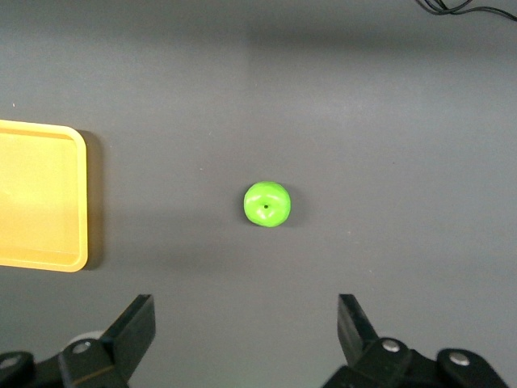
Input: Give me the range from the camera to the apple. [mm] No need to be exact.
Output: It's about 485 mm away.
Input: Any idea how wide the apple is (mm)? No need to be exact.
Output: I'd put it at 73 mm.
